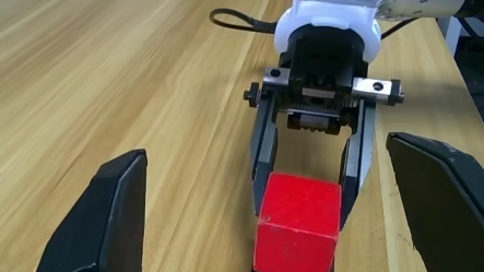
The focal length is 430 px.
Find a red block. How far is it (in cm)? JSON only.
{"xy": [300, 208], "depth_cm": 22.6}
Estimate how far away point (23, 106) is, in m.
0.45
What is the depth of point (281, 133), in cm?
37.9
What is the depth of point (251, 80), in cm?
46.1
